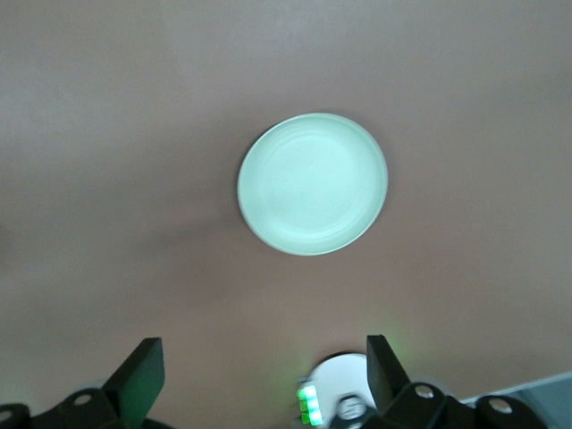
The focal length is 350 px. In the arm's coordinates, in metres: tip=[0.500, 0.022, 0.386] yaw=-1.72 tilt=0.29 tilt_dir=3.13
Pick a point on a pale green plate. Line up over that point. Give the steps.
Pale green plate: at (313, 178)
Going straight down, the gripper lands at: (267, 154)
Gap right in the image: about 0.070 m
Gap up in the image: about -0.039 m
Image right, in the arm's axes = (cos(yaw), sin(yaw)) = (cos(-1.72), sin(-1.72)) = (-0.149, -0.989)
Image up, in the arm's axes = (-sin(yaw), cos(yaw)) = (0.989, -0.149)
Move = gap right * image right + gap up * image up = 0.070 * (-0.149, -0.989) + (-0.039) * (0.989, -0.149) = (-0.049, -0.063) m
Target = tip + move = (0.500, 0.022) + (-0.049, -0.063) = (0.451, -0.041) m
Length of the move = sqrt((-0.049)^2 + (-0.063)^2) = 0.080 m
Lined up before moving (within 0.02 m)? 0.080 >= 0.02, so no
